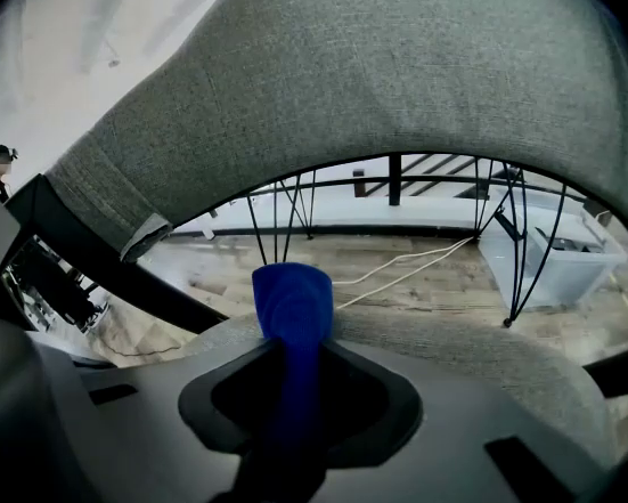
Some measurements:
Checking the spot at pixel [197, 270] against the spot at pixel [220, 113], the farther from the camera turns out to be the spot at pixel [197, 270].
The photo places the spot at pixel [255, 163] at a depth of 13 cm.
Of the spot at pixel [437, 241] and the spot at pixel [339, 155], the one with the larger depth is the spot at pixel [437, 241].
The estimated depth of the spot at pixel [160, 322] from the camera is 69 cm.
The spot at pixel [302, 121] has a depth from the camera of 12 cm.
